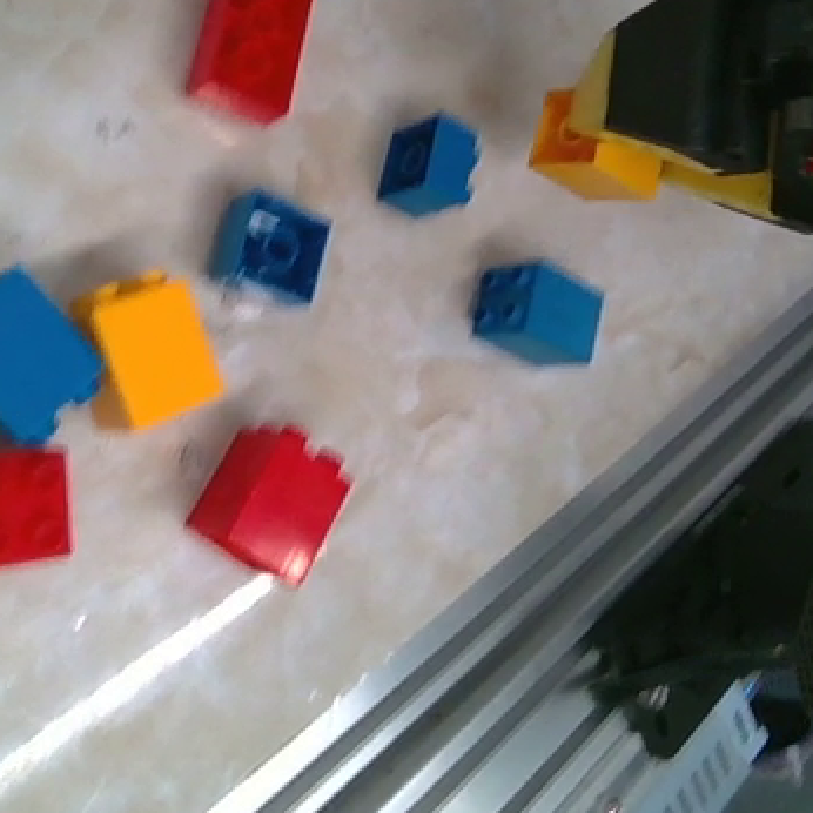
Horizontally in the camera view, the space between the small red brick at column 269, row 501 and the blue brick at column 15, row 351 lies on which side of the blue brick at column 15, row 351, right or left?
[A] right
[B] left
[A] right
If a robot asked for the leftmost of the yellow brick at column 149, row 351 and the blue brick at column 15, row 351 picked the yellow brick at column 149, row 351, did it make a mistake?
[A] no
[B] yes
[B] yes
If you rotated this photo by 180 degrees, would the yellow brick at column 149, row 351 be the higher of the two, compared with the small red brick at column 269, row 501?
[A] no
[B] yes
[A] no
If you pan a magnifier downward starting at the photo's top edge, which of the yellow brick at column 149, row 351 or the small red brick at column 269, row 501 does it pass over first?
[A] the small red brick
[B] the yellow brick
[B] the yellow brick
